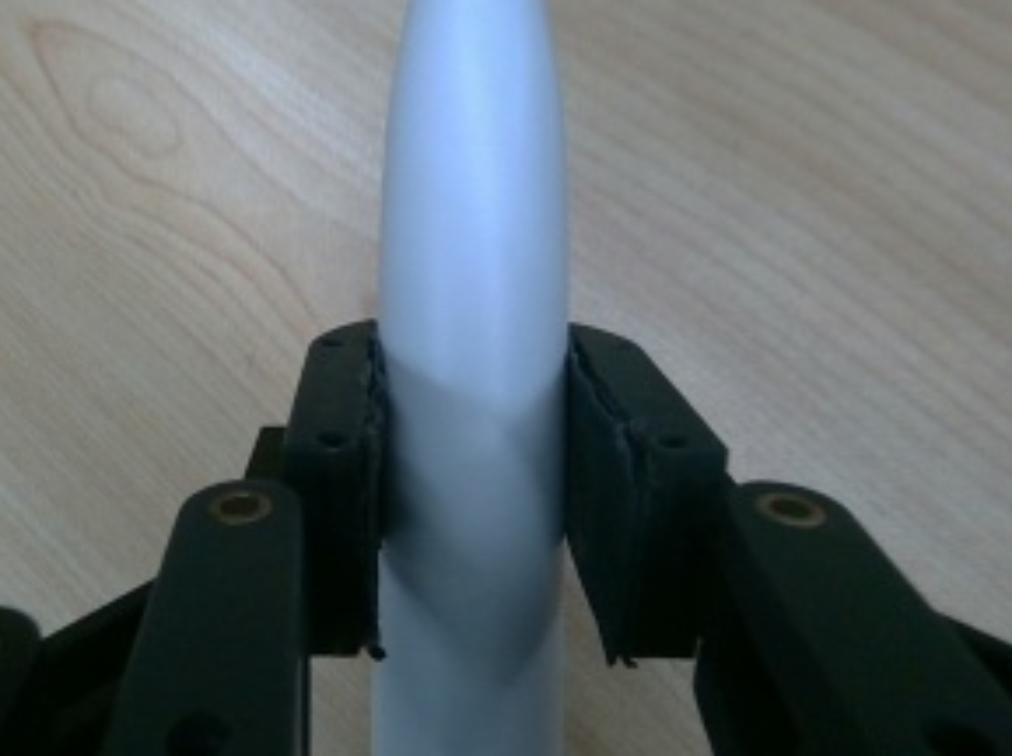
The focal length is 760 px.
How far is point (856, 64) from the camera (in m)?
0.148
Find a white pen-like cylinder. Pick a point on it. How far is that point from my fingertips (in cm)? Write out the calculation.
Where the fingertips would meet: at (461, 379), depth ≈ 11.2 cm
White pen-like cylinder: at (467, 694), depth ≈ 9.1 cm
Forward = object depth − fingertip depth = 9.1 − 11.2 = -2.1 cm
Right of the fingertips ≈ -0.1 cm
Down from the fingertips ≈ 3.6 cm
Straight-line distance = √(forward² + right² + down²) = √((-2.1)² + (-0.1)² + 3.6²) = 4.2 cm
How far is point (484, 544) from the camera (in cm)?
9.0
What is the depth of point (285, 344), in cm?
15.1
